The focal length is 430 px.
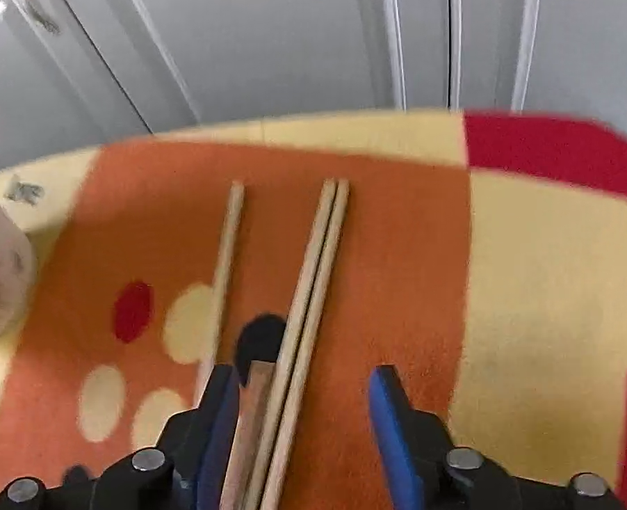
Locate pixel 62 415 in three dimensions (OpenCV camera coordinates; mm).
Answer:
(-139, 89, 197)

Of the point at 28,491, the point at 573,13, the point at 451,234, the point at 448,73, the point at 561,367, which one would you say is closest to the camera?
the point at 28,491

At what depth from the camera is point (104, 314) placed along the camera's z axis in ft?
0.732

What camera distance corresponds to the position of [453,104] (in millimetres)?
533

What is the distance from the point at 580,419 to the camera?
0.148 meters

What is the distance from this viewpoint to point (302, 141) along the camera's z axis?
0.252 meters

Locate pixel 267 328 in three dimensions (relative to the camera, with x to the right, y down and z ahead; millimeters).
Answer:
(-22, 35, 199)

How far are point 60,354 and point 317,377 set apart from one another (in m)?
0.155

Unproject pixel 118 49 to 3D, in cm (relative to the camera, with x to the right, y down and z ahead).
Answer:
(-25.3, -27.4, 47.6)

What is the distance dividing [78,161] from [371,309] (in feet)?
0.850

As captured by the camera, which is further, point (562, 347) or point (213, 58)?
point (213, 58)

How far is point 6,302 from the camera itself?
227mm

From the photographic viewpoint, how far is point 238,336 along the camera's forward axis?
200 mm

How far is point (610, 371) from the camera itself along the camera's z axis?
0.503ft

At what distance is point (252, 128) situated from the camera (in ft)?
0.877

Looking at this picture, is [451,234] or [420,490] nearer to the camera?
[420,490]

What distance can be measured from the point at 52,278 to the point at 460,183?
0.845ft

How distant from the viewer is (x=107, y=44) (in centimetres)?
46.8

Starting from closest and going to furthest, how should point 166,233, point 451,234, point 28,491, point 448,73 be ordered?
point 28,491
point 451,234
point 166,233
point 448,73

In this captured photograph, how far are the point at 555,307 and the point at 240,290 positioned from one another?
15.3 cm

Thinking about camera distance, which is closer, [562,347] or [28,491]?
[28,491]

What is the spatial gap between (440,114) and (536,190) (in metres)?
0.075

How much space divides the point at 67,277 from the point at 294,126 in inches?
6.89
